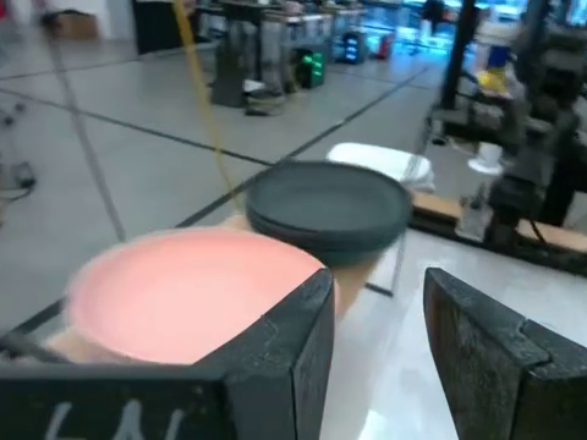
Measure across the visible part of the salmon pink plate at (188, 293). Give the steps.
True size ~ 17.2 cm
Opposite edges: (93, 341), (264, 236)
Apparent size = sqrt((264 - 93)**2 + (341 - 236)**2) = 201 px
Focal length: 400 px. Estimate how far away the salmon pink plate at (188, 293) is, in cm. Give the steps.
Depth = focal length * true size / apparent size = 400 * 17.2 / 201 = 34.2 cm
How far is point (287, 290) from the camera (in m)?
0.384
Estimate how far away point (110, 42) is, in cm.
534.9
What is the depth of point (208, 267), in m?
0.393
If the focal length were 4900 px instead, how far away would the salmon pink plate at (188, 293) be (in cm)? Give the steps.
Depth = focal length * true size / apparent size = 4900 * 17.2 / 201 = 419.3 cm
